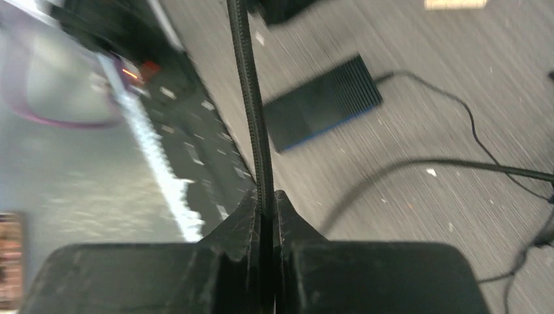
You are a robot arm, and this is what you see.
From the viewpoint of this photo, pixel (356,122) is thirty-five centimetres away.
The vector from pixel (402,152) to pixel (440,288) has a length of thirty-three centimetres.
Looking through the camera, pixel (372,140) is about thirty-four centimetres away.
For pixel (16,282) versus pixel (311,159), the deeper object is pixel (16,282).
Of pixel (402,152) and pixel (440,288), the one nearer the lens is pixel (440,288).
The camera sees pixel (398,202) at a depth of thirty-three centimetres.
